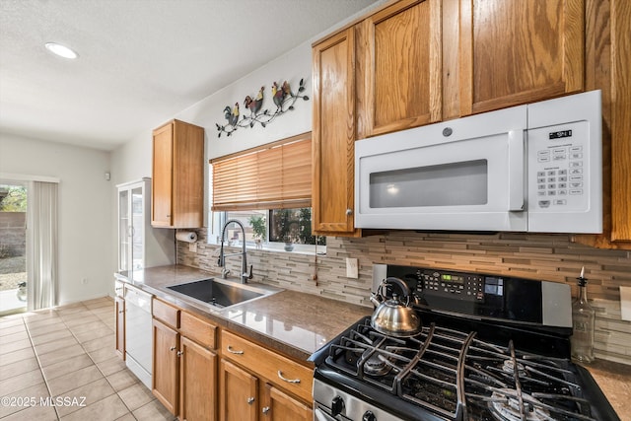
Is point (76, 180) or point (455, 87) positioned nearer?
point (455, 87)

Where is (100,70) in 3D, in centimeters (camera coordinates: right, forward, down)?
(-179, 219, -117)

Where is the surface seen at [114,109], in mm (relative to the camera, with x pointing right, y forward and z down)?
(-2303, 3021, -1155)

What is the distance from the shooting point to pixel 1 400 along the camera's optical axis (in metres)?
2.05

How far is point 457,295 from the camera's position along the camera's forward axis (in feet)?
3.75

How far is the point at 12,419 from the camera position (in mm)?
1876

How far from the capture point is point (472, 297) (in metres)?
1.11

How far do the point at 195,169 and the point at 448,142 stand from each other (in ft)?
7.89

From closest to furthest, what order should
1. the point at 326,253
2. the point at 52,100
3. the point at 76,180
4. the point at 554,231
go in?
the point at 554,231
the point at 326,253
the point at 52,100
the point at 76,180

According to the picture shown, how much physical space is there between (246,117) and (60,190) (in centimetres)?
404

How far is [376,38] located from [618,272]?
4.27ft

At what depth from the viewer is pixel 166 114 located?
322 centimetres

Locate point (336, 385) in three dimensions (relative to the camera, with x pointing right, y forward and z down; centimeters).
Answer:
(7, 87, 58)

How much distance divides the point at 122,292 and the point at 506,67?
3043mm

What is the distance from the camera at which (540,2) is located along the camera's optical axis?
2.69 feet

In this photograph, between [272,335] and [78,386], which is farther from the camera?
[78,386]

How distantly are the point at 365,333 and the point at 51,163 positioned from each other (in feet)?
17.9

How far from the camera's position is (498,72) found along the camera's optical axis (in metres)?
0.89

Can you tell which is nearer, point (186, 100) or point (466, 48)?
point (466, 48)

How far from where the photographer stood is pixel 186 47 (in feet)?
6.28

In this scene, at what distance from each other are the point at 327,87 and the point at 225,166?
143 cm

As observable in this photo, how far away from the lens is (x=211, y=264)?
255 cm

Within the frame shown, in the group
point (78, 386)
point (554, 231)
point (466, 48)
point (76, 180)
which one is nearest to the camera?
point (554, 231)
